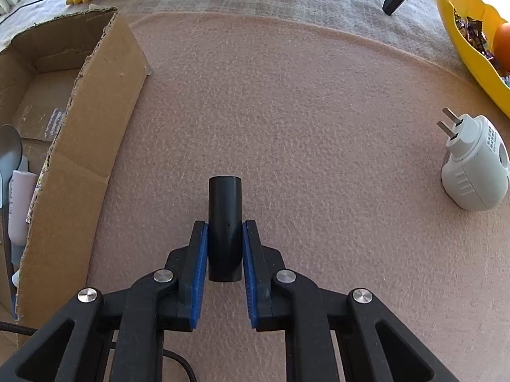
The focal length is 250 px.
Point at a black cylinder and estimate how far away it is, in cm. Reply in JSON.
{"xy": [224, 223], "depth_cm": 11.4}
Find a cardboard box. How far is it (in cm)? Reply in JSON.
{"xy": [91, 95], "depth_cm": 12.0}
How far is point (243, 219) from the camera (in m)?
0.14
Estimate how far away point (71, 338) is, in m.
0.04
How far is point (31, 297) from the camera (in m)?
0.08
